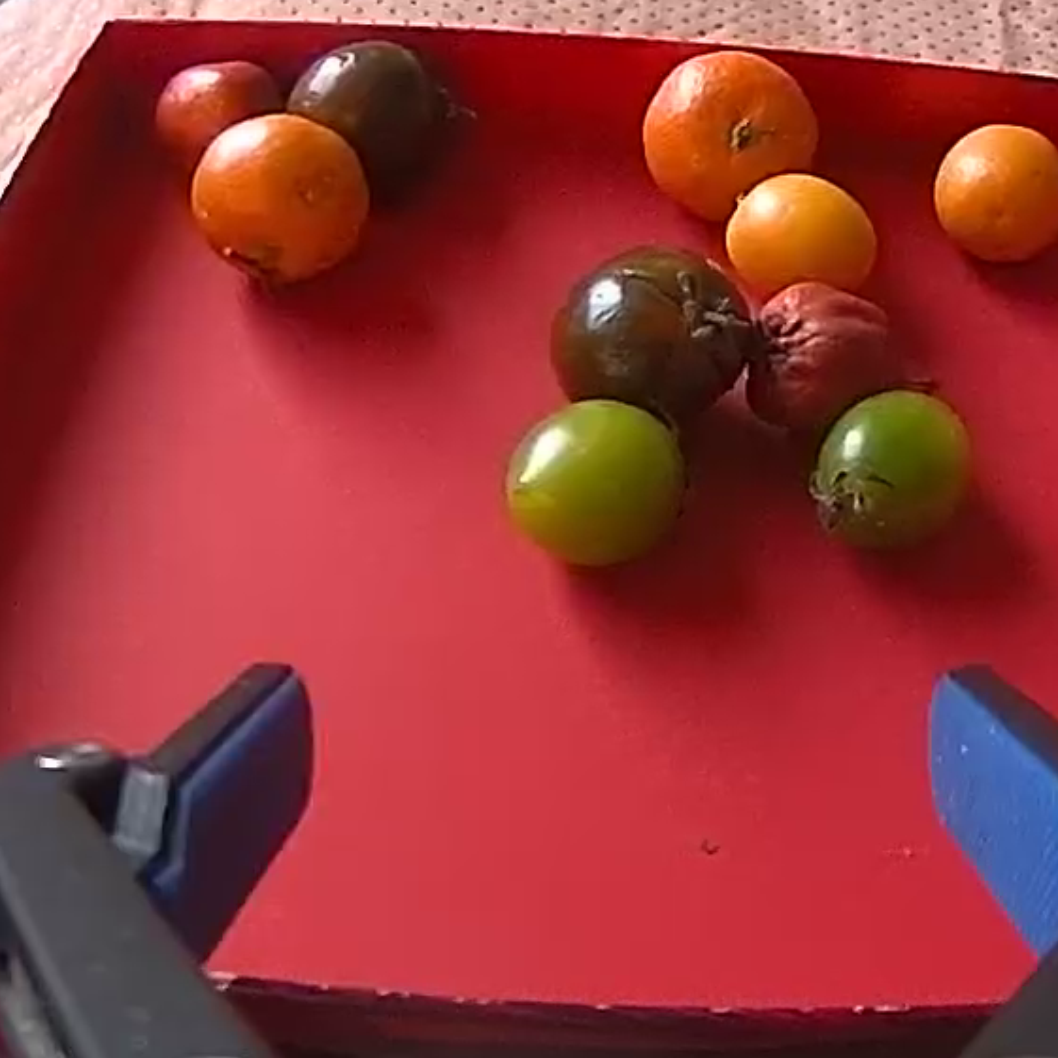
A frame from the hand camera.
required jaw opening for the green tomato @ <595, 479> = 32 mm.
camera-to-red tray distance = 230 mm.
